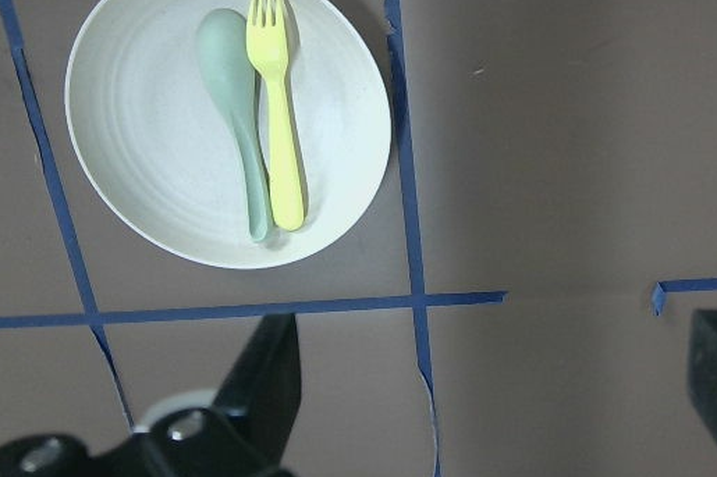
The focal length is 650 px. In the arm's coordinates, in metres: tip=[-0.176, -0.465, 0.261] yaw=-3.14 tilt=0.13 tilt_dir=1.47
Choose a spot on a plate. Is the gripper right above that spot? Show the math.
Plate: at (153, 146)
Going straight down, the gripper lands at: (477, 91)
Gap right in the image ≈ -0.212 m
Gap up in the image ≈ -0.032 m
Image right, in the arm's axes = (cos(yaw), sin(yaw)) = (cos(-3.14), sin(-3.14)) = (-1.000, -0.002)
Image up, in the arm's axes = (-sin(yaw), cos(yaw)) = (0.002, -1.000)
Move = gap right × image right + gap up × image up = -0.212 × (-1.000, -0.002) + (-0.032) × (0.002, -1.000) = (0.212, 0.032) m
New position = tip + move = (-0.176, -0.465) + (0.212, 0.032) = (0.036, -0.433) m
Distance to move = √(0.212² + 0.032²) = 0.214 m
Lined up (within 0.02 m)? 0.214 ≥ 0.02, so no
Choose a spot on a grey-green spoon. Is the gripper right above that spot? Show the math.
Grey-green spoon: at (229, 74)
Going straight down, the gripper lands at: (477, 91)
Gap right in the image ≈ -0.152 m
Gap up in the image ≈ 0.017 m
Image right, in the arm's axes = (cos(yaw), sin(yaw)) = (cos(-3.14), sin(-3.14)) = (-1.000, -0.002)
Image up, in the arm's axes = (-sin(yaw), cos(yaw)) = (0.002, -1.000)
Move = gap right × image right + gap up × image up = -0.152 × (-1.000, -0.002) + 0.017 × (0.002, -1.000) = (0.152, -0.017) m
New position = tip + move = (-0.176, -0.465) + (0.152, -0.017) = (-0.024, -0.482) m
Distance to move = √(0.152² + (-0.017)²) = 0.153 m
Lined up (within 0.02 m)? 0.153 ≥ 0.02, so no
